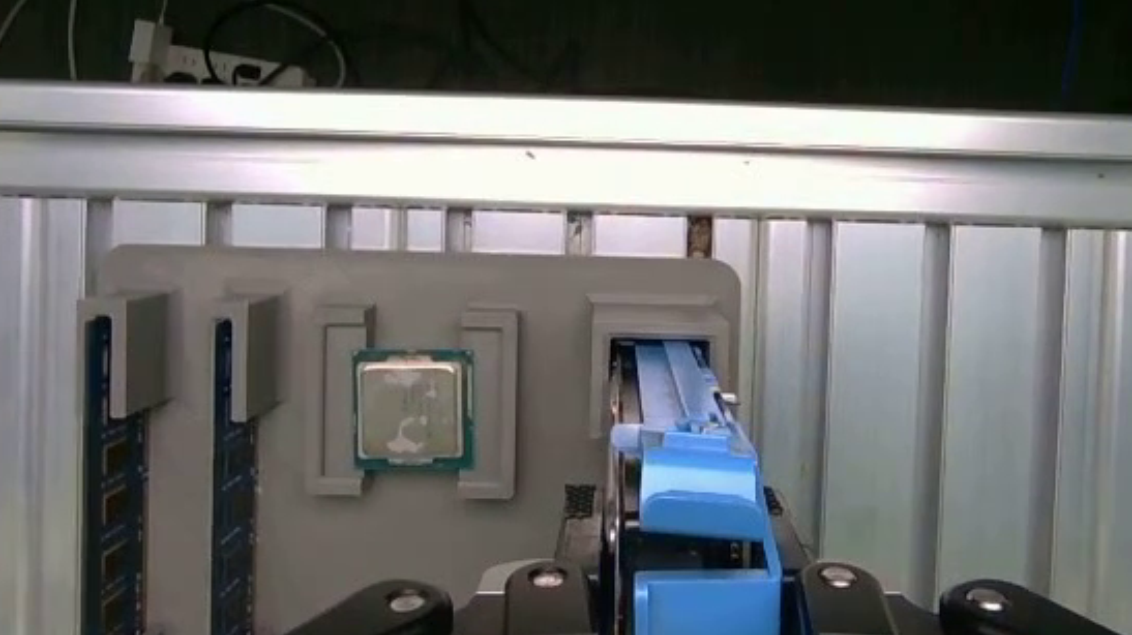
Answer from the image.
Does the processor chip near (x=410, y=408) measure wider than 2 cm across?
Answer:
Yes.
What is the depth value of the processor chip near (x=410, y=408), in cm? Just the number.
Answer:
25.1
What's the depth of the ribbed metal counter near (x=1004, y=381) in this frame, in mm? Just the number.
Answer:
275
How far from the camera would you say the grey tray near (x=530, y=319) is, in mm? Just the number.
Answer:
262
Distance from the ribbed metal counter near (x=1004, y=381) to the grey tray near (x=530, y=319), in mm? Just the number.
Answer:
160
